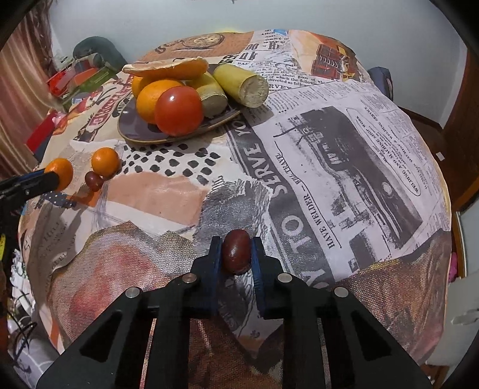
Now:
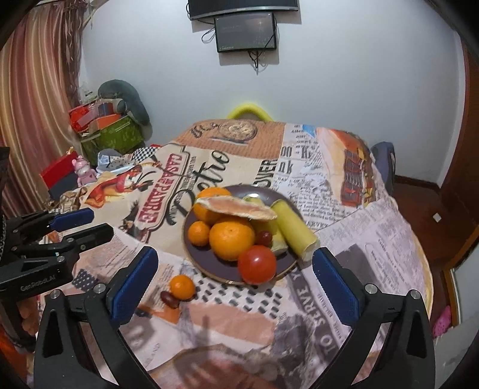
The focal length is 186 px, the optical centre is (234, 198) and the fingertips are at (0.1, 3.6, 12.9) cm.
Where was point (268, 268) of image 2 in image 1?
[188, 110]
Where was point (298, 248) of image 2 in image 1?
[235, 91]
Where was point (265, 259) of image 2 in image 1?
[184, 98]
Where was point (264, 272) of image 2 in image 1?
[183, 114]
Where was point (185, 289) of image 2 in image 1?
[104, 159]
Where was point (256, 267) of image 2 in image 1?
[171, 108]
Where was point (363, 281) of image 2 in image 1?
[348, 145]
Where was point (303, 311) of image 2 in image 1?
[251, 175]
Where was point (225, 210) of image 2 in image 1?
[148, 67]
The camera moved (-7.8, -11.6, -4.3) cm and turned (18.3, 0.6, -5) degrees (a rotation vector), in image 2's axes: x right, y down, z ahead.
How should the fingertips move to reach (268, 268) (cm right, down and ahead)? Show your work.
Match in image 1: (188, 110)
Lens distortion: too large to triangulate
Estimated depth ~ 20.0 cm
Right of the camera ~ 3.9 cm
Down from the camera ~ 8.1 cm
From the fingertips = (right, down, depth) - fingertips = (3.9, 8.1, 20.0) - (0.1, 3.6, 12.9) = (3.8, 4.5, 7.1) cm
Between the fingers? no
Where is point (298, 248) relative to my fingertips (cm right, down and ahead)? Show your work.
Match in image 1: (235, 91)
Lens distortion: too large to triangulate
Estimated depth ~ 22.6 cm
Right of the camera ~ 8.3 cm
Down from the camera ~ 6.6 cm
From the fingertips = (right, down, depth) - fingertips = (8.3, 6.6, 22.6) - (0.1, 3.6, 12.9) = (8.2, 3.0, 9.7) cm
Between the fingers? no
